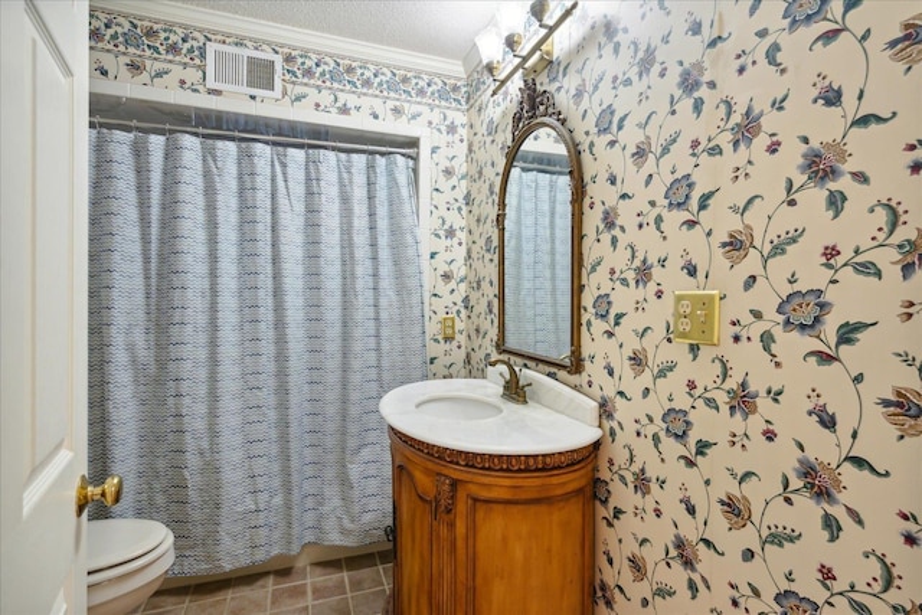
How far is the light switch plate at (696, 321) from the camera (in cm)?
88.1
